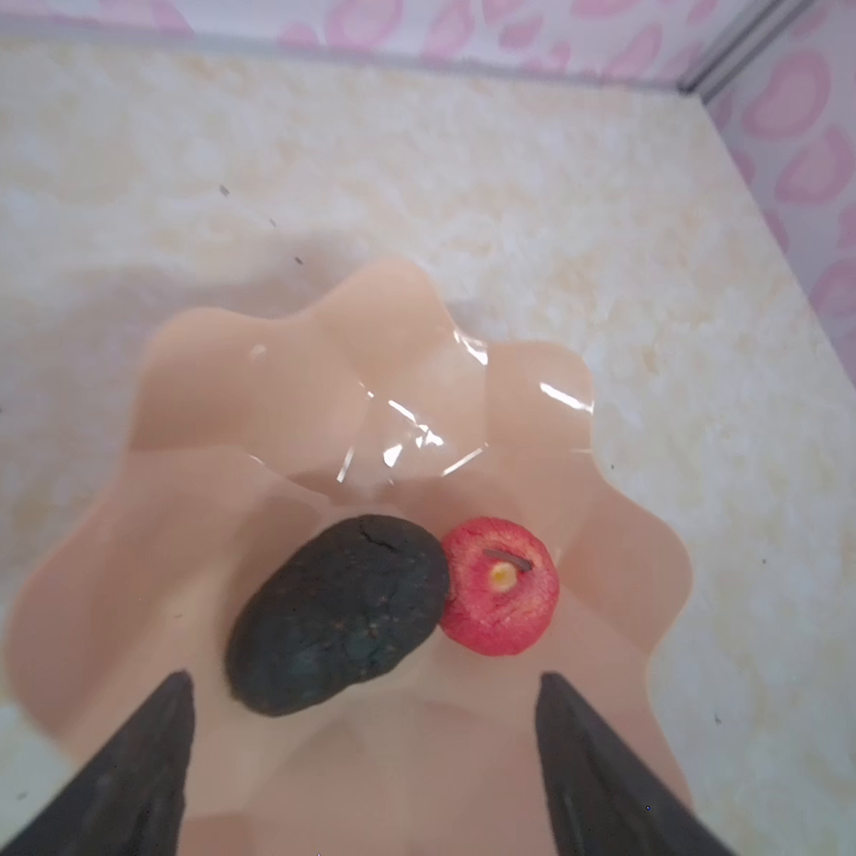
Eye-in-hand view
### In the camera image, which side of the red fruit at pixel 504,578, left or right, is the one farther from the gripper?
Right

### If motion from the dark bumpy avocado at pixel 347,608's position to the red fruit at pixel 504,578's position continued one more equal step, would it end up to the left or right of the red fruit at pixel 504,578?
Right

